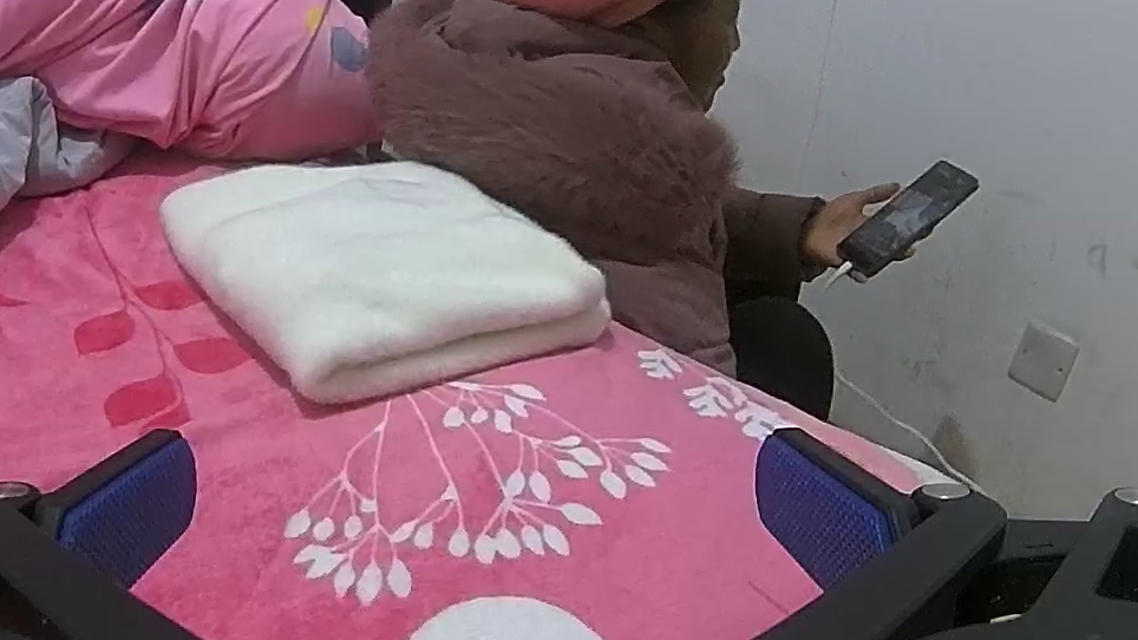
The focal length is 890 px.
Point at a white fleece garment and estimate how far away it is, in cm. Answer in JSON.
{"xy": [371, 278], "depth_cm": 53.5}
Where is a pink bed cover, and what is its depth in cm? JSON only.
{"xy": [561, 513], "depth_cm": 42.2}
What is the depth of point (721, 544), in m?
0.41
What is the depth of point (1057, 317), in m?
0.91
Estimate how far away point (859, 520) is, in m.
0.10
